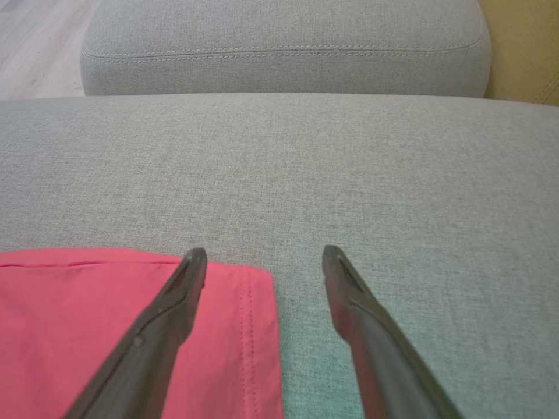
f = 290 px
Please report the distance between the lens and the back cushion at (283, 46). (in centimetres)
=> 34.8 centimetres
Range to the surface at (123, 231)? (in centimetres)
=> 16.9 centimetres
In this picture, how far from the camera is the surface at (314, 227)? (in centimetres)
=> 17.3 centimetres
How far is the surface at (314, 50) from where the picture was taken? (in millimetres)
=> 347 millimetres
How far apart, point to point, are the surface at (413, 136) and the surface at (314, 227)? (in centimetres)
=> 11.2 centimetres
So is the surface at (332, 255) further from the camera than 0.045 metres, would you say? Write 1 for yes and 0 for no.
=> 1
